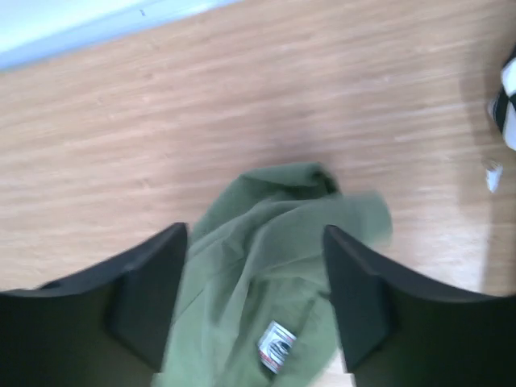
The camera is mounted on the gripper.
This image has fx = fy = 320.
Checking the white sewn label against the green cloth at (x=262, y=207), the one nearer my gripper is the green cloth.
